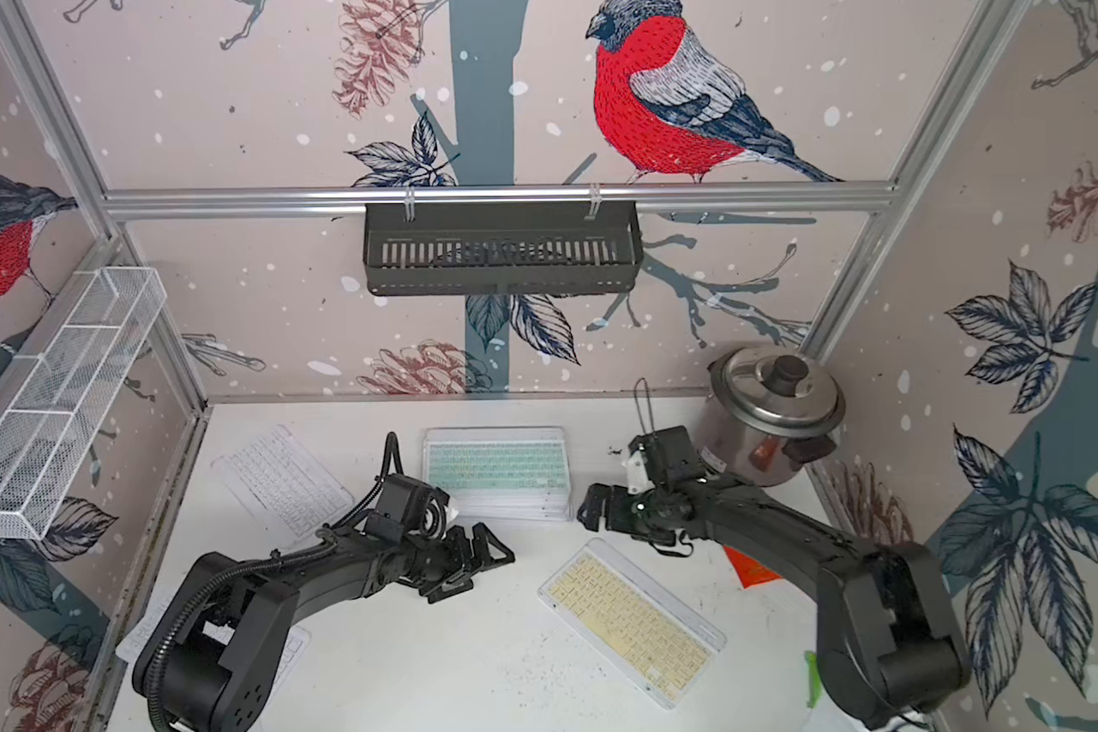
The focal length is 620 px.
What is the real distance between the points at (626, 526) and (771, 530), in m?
0.273
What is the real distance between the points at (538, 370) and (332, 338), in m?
0.407
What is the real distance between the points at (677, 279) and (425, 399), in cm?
52.3
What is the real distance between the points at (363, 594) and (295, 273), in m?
0.629
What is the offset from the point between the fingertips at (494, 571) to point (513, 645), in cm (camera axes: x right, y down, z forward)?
2.8, 10.9, 0.6
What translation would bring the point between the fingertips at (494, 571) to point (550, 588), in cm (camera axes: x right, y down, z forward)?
9.1, 3.9, 6.2
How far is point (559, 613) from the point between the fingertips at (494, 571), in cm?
12.9
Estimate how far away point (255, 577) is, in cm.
52.8
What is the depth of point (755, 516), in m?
0.624
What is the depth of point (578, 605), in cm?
94.3
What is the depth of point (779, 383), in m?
0.977
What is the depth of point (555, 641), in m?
0.915
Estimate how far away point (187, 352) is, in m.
1.194
